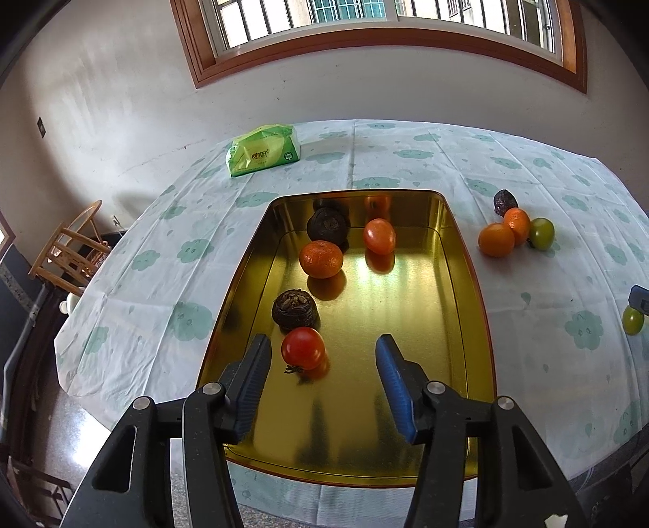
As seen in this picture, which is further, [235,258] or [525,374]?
[235,258]

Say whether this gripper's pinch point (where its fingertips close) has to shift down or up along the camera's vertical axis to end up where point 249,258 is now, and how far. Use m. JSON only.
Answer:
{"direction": "up", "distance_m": 0.050}

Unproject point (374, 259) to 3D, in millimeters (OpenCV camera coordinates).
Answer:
(49, -16, 237)

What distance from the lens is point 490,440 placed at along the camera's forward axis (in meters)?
0.05

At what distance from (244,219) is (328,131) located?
33.6 cm

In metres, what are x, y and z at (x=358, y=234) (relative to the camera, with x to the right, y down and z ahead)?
(0.038, -0.044, 0.262)

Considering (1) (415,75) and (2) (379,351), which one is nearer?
(2) (379,351)

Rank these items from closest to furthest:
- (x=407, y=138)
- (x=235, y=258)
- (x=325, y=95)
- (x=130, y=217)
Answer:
1. (x=235, y=258)
2. (x=407, y=138)
3. (x=325, y=95)
4. (x=130, y=217)

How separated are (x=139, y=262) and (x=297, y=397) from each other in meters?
0.33

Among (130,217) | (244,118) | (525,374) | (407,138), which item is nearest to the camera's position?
(525,374)

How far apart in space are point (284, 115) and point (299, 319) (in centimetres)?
86.1

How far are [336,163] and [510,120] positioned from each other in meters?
0.75

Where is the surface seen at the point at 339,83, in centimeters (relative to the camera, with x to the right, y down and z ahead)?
(5.4, -64.1, 64.7)

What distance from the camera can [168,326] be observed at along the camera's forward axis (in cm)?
22.6

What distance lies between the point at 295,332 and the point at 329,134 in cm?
48.1

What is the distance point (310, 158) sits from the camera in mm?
418

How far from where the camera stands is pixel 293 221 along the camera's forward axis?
0.27 meters

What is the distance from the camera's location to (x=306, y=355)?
0.17 metres

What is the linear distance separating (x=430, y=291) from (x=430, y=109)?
765 mm

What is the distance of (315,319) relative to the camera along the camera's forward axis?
0.20 m

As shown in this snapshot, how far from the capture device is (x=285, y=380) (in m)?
0.18

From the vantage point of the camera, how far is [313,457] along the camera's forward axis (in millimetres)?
135

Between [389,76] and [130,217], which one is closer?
[389,76]

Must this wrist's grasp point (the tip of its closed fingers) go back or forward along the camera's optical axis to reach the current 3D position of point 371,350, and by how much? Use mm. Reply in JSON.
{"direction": "forward", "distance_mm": 50}

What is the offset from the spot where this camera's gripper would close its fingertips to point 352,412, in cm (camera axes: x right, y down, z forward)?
(2.0, 5.8, 2.3)

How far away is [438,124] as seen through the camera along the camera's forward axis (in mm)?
482

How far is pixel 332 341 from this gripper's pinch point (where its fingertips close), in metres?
0.06
